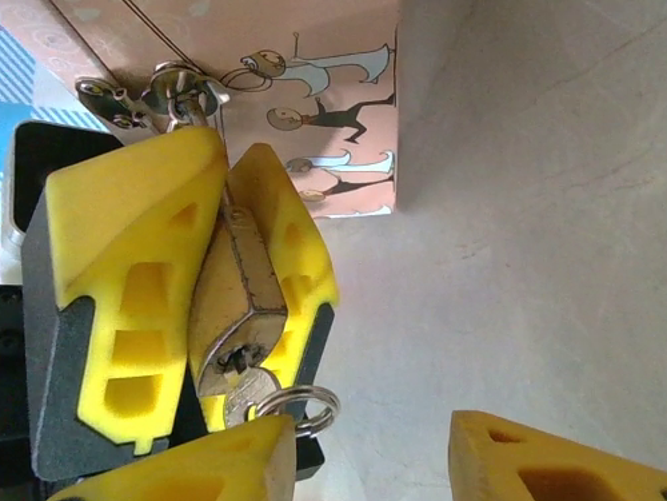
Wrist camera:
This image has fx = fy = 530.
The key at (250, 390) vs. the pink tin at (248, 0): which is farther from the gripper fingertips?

pink tin

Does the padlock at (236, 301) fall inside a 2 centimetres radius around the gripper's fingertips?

No.

